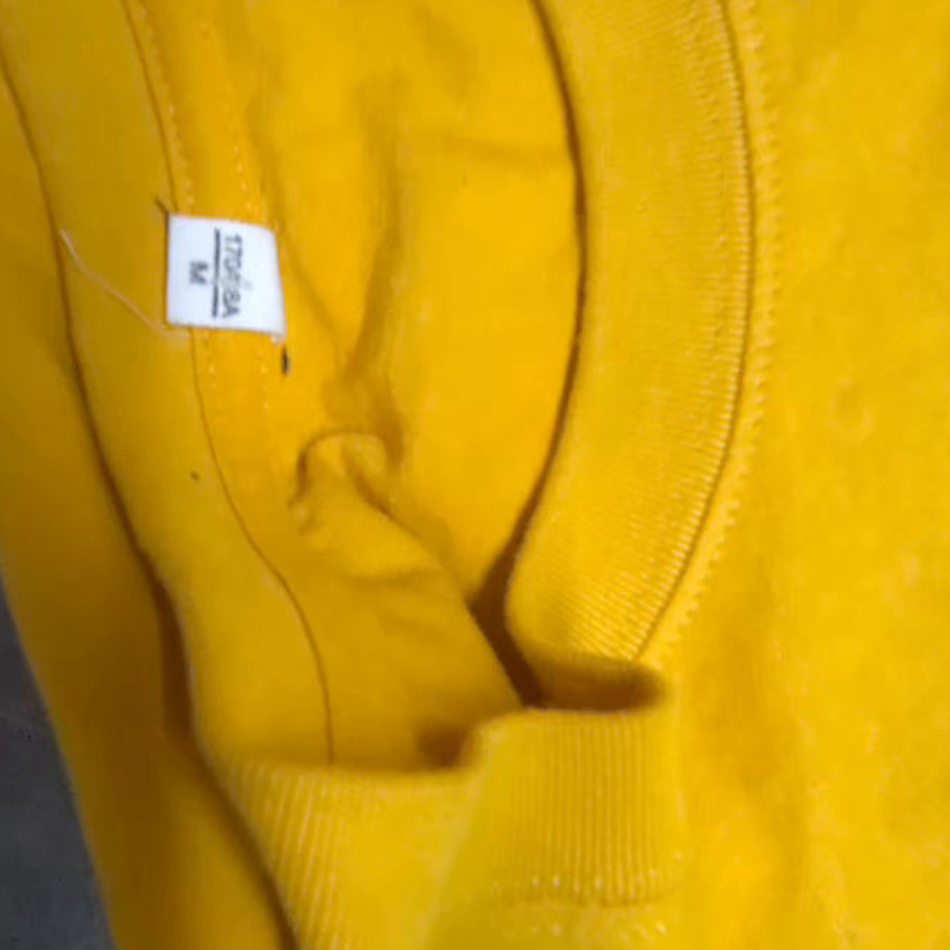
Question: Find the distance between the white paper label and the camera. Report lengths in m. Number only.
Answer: 0.126

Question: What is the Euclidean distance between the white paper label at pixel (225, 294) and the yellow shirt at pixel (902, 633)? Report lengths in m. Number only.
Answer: 0.093

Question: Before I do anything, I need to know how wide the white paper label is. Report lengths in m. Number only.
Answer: 0.015

